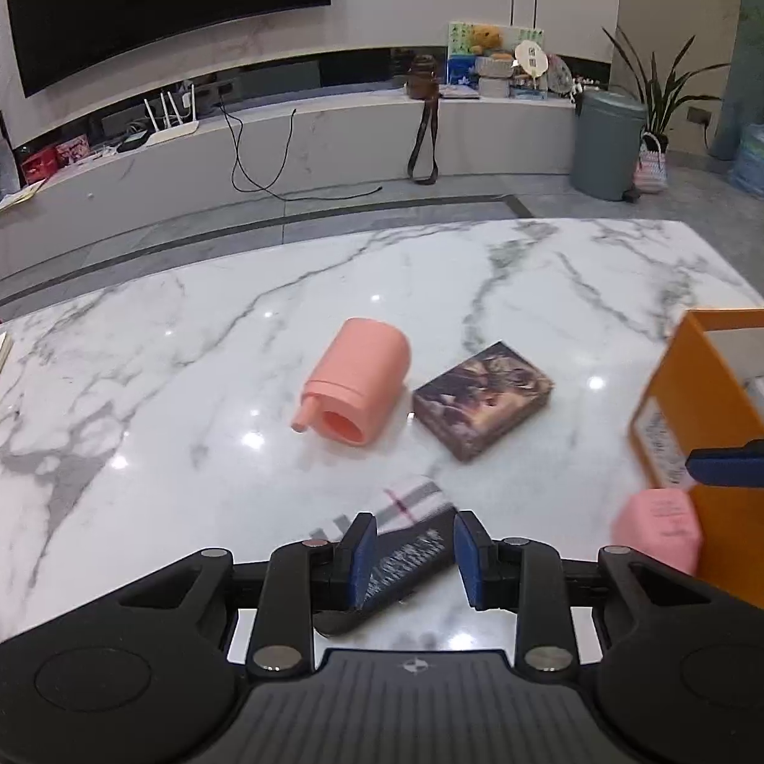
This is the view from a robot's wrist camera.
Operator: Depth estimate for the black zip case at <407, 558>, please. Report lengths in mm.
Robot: 245 millimetres
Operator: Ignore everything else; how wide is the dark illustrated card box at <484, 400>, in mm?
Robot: 61 millimetres
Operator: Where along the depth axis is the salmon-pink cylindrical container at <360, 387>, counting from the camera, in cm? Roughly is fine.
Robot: 29 centimetres
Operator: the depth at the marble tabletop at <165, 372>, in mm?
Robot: 369 millimetres
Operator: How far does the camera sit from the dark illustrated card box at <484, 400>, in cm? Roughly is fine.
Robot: 31 centimetres
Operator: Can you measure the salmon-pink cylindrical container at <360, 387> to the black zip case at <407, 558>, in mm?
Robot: 108 millimetres
